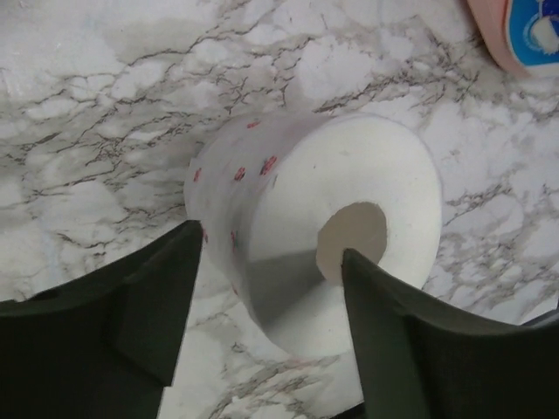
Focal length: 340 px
### Which is nearer in depth, pixel (504, 61) or pixel (159, 59)?
Pixel (159, 59).

### Let me know the depth of pixel (333, 253). Report lengths in mm.
150mm.

### I'd like the distance from the camera to pixel (82, 95). Report lengths in mm.
190mm.

### Pixel (333, 253) from pixel (159, 59), distance, in mm?
153mm.

